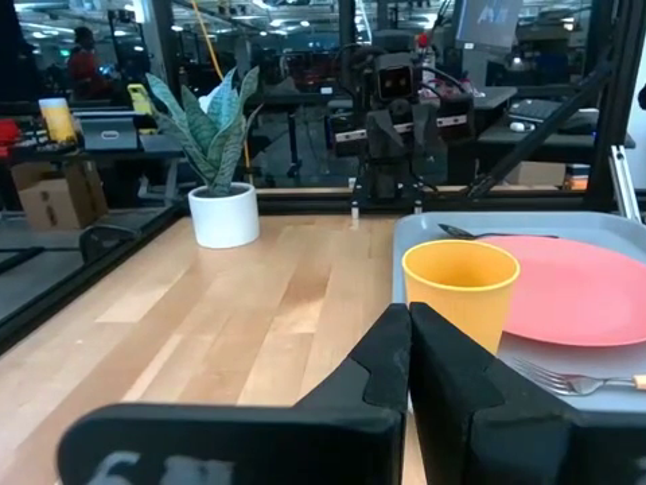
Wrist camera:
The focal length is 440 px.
Need to know the nearer one: the bare bench at (268, 297) or pixel (19, 81). Answer in a sentence. -> The nearer one is the bare bench at (268, 297).
Can you tell how far pixel (101, 84) is from the camera in cm? Tell me briefly. -> 344 centimeters.
From where this photo was taken, how far away is pixel (374, 301) in cm? Tell me briefly. -> Estimated at 47 centimeters.
Pixel (0, 253) closer than 200 centimeters to the lens? -> no
Which one is more distant from the lens: pixel (399, 369) or pixel (65, 384)? Answer in a sentence. -> Pixel (65, 384) is the farther one.
Find the real distance, not the image one, between pixel (533, 227) and the bare bench at (268, 297). Report lengths in cm. Tell me briefly. -> Roughly 40 centimeters.
What's the range from the camera to pixel (533, 227) in cm? Answer in a sentence. -> Pixel (533, 227) sits about 62 centimeters away.
